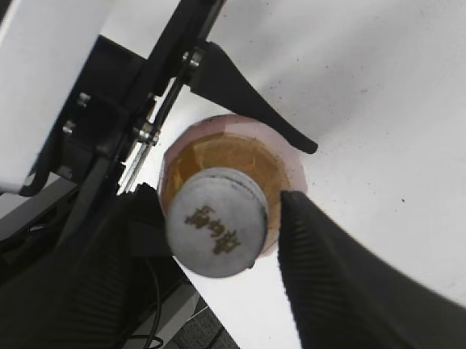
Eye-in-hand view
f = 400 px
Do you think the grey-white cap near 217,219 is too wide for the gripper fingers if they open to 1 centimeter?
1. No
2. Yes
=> 2
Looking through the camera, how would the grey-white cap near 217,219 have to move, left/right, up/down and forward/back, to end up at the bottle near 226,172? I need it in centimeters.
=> Right 0.3 centimeters / up 1.3 centimeters / forward 1.0 centimeters.
